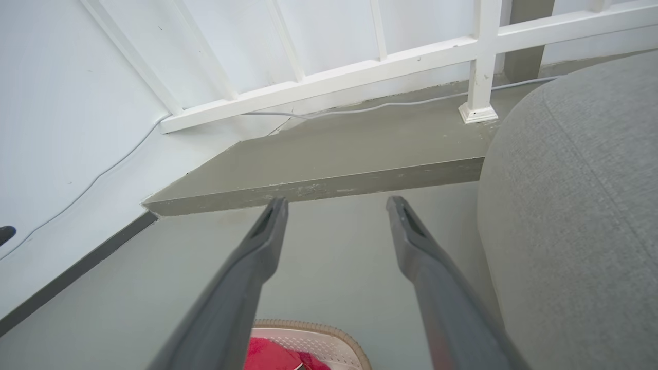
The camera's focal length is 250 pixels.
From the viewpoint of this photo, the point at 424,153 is 572 millimeters away.
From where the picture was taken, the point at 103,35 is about 572 millimeters away.
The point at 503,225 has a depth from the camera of 271 millimeters.
